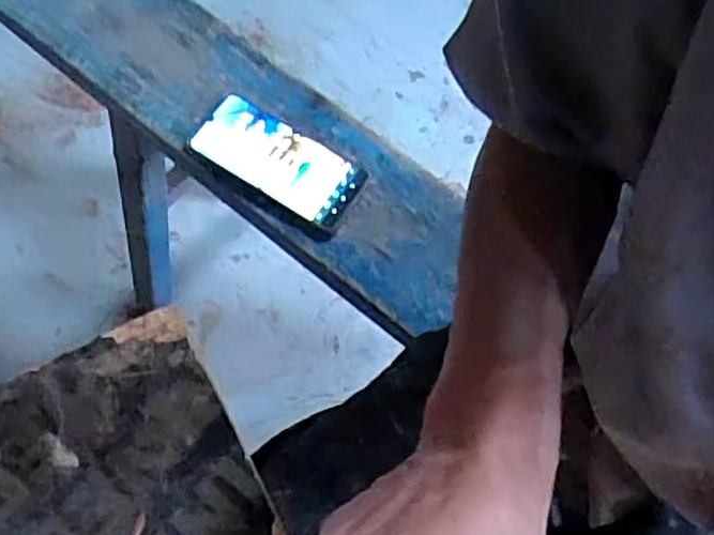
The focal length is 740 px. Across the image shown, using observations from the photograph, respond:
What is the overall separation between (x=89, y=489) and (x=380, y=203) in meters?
0.392

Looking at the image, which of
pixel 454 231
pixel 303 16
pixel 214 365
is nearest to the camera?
pixel 454 231

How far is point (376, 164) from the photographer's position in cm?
69.7

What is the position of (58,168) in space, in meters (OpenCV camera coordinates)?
(-0.485, -0.161, 1.196)

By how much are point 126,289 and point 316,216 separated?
0.557 meters

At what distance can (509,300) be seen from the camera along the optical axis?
0.342 m

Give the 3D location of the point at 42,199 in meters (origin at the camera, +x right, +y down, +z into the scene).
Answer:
(-0.503, -0.109, 1.177)

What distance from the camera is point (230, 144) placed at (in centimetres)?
68.8

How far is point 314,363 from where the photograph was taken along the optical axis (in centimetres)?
109.7

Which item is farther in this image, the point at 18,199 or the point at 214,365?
the point at 18,199

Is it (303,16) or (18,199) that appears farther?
(303,16)

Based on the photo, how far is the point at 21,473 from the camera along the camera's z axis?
377 mm

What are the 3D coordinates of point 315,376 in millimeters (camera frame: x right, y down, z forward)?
(-61, 159, 1084)

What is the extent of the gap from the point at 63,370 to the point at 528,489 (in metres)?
0.248

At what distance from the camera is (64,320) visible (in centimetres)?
113.0

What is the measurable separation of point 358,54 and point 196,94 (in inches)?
24.86

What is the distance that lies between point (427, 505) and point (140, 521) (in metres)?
0.162

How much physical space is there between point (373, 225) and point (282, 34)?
0.745 meters

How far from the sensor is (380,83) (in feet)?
4.169

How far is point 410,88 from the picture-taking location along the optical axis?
1.277m

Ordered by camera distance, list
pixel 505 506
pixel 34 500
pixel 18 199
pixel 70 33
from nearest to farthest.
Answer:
pixel 505 506 → pixel 34 500 → pixel 70 33 → pixel 18 199

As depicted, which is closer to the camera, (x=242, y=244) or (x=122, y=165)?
(x=122, y=165)

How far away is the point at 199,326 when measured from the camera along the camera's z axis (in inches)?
44.41
